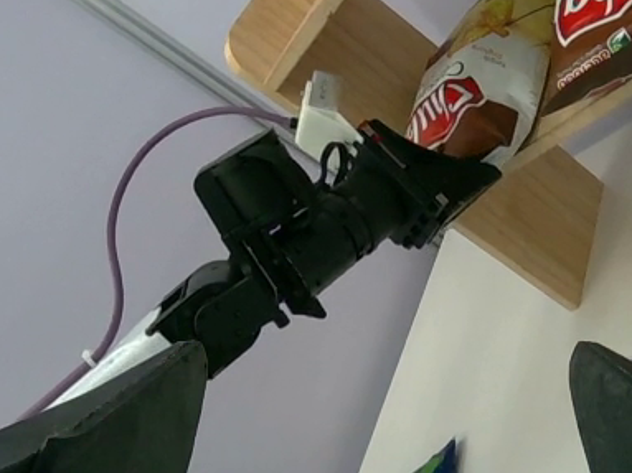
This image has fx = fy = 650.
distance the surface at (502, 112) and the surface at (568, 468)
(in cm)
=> 34.3
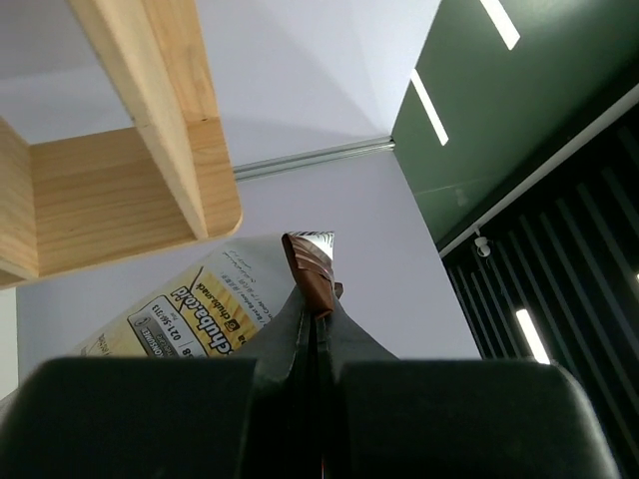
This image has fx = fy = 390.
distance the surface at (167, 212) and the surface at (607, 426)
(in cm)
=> 271.0
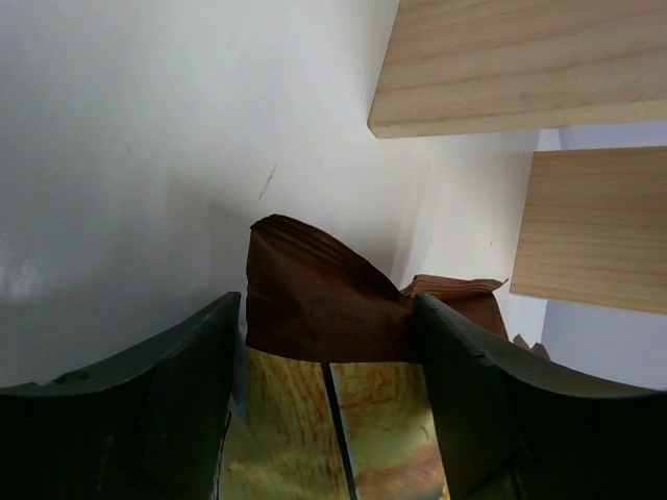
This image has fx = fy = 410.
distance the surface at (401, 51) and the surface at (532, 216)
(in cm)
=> 39.1
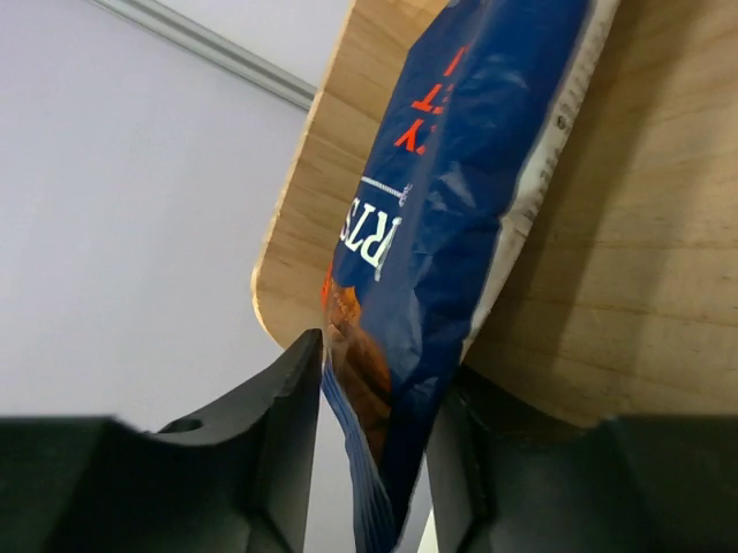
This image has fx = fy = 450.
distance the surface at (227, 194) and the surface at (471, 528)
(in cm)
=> 61.9
